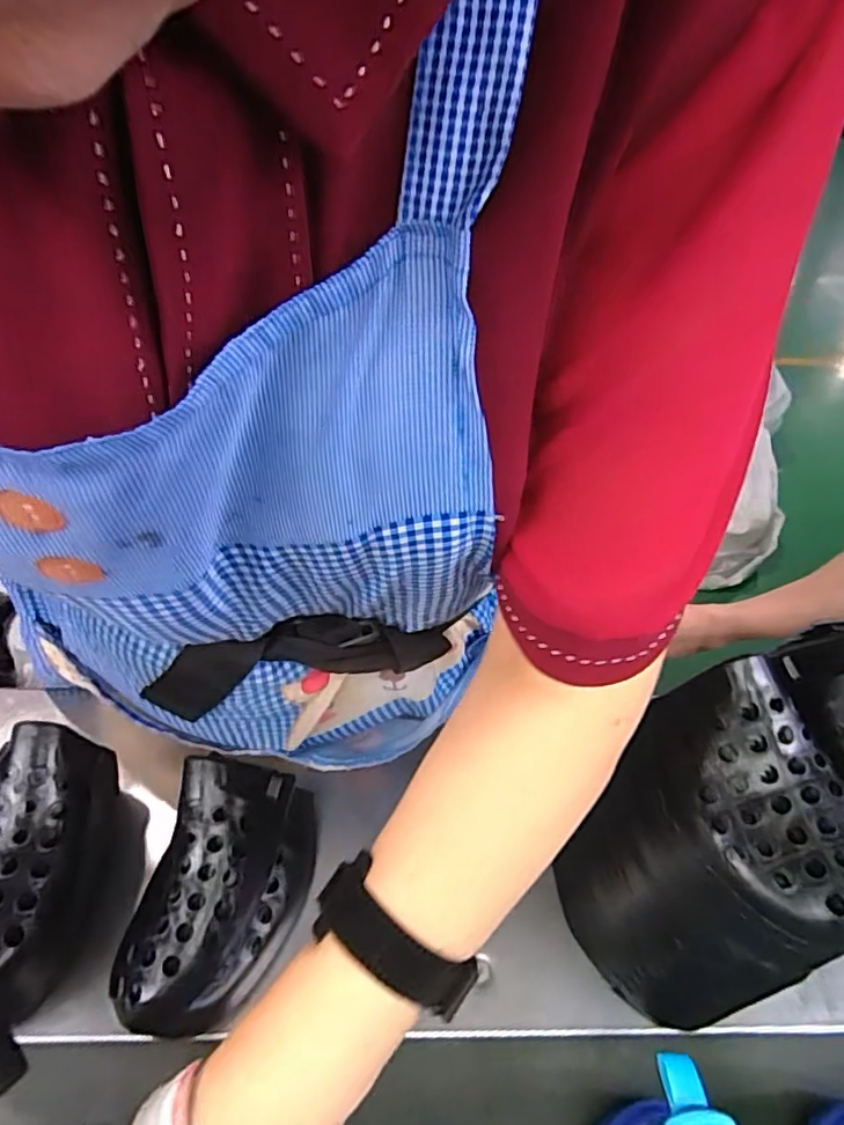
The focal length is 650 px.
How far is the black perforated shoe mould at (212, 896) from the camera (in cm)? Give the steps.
Edges: (266, 765), (166, 1039)
Real size ≈ 17.7 cm
Apparent size = √((266 - 166)² + (1039 - 765)²) = 292 px
Distance = focal length · real size / apparent size = 650 · 17.7 / 292 = 39.4 cm
